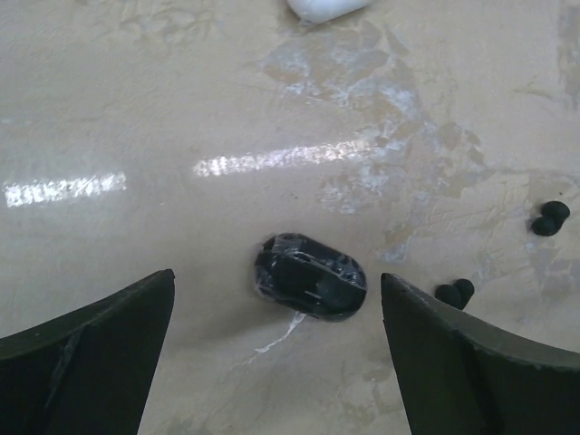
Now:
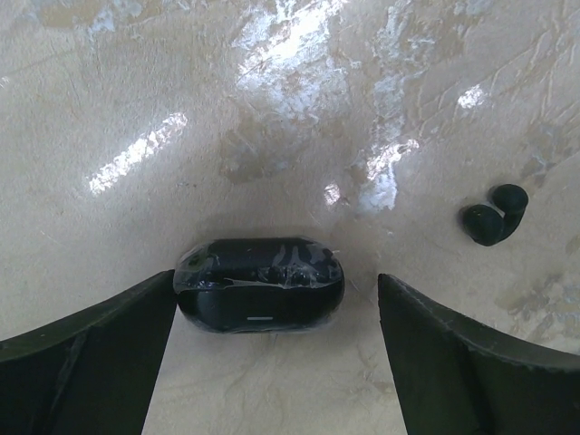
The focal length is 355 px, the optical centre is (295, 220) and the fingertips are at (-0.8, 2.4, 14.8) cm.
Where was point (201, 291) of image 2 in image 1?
[286, 258]
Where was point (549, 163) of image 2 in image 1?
[484, 279]
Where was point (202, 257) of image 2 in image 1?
[294, 237]
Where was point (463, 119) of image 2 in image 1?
[450, 232]
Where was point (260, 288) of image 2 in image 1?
[324, 272]
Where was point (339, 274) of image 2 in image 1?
[368, 287]
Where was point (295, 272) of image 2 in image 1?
[348, 271]
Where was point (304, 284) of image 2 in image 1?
[349, 280]
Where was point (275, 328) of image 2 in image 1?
[314, 309]
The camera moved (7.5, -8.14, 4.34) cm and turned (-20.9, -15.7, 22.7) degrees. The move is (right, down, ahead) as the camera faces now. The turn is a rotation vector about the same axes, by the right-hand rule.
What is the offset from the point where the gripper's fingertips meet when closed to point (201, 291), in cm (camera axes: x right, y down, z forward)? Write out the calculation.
In image 1: (286, 258)
Lens distortion: small
Without the rotation = (286, 258) rotated by (20.9, 15.7, -22.7) degrees = (374, 108)
Disparity in y = 108 − 291 = -183 px
Pixels from centre = 108 − 220 = -112 px
Depth = (focal length × move down − pixels from centre × move ahead) / disparity = (355 × (-8.14) − (-112) × 4.34) / (-183) = (-2889.7 − (-486.08)) / (-183) = -2403.62 / (-183) = 13.1 cm
Right of the camera = (x − centre x) × depth / focal length = (201 − 295) × 13.1 / 355 = -3.5 cm
Down from the camera = (y − centre y) × depth / focal length = (291 − 220) × 13.1 / 355 = 2.6 cm
Offset = (right, down, depth) − fingertips = (-3.5, 2.6, 13.1) − (-0.8, 2.4, 14.8) = (-2.7, 0.2, -1.7) cm
Would the fingertips close on that exact spot? maybe
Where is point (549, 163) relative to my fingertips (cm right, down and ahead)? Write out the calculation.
In image 1: (484, 279)
Lens distortion: small
Without the rotation = (484, 279) rotated by (20.9, 15.7, -22.7) degrees = (630, 25)
Disparity in y = 25 − 163 = -138 px
Pixels from centre = 25 − 220 = -195 px
Depth = (focal length × move down − pixels from centre × move ahead) / disparity = (355 × (-8.14) − (-195) × 4.34) / (-138) = (-2889.7 − (-846.3)) / (-138) = -2043.4 / (-138) = 14.8 cm
Right of the camera ≈ 10.8 cm
Down from the camera ≈ -2.4 cm
Offset = (right, down, depth) − fingertips = (10.8, -2.4, 14.8) − (-0.8, 2.4, 14.8) = (11.6, -4.8, 0.0) cm
Would the fingertips close on that exact spot? no
